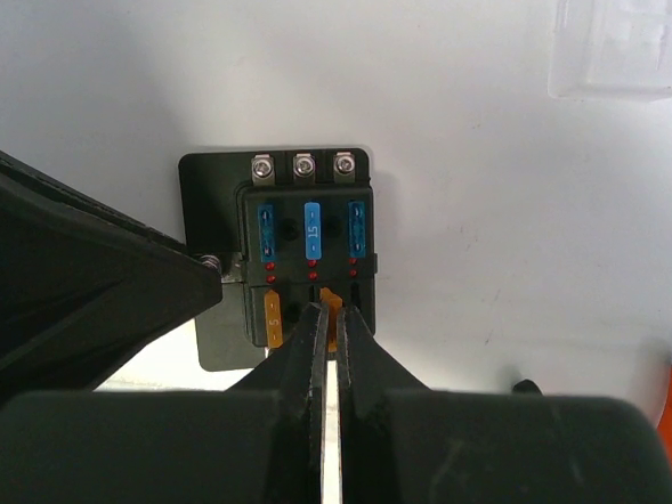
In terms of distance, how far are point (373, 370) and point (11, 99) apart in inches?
6.11

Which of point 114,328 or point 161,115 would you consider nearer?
point 114,328

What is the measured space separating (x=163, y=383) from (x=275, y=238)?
0.267 feet

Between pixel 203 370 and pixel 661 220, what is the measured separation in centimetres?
21.2

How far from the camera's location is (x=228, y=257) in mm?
170

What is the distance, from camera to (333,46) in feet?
0.542

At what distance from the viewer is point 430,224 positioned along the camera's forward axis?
0.184m

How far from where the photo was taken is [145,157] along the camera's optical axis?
0.163 meters

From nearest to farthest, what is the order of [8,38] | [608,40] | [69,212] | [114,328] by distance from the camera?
[69,212], [114,328], [8,38], [608,40]

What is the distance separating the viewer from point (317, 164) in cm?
16.6

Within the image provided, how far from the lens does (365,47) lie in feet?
0.548

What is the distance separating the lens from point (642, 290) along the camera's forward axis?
0.674 feet

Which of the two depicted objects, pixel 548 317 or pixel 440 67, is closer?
pixel 440 67

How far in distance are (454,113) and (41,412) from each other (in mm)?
173

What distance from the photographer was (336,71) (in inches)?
6.57

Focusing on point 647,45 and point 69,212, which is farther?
point 647,45

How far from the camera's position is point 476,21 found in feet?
0.561

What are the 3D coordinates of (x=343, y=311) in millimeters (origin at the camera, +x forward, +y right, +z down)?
(132, 2, 18)

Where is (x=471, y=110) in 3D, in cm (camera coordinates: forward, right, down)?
(17.7, 5.4, -5.6)

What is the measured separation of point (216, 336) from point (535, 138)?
0.152 metres

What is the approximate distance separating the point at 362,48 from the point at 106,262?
11.6cm

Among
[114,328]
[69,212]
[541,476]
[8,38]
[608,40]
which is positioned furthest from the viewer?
[608,40]

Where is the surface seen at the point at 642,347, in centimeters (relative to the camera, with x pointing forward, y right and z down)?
(21.1, 14.8, 4.6)
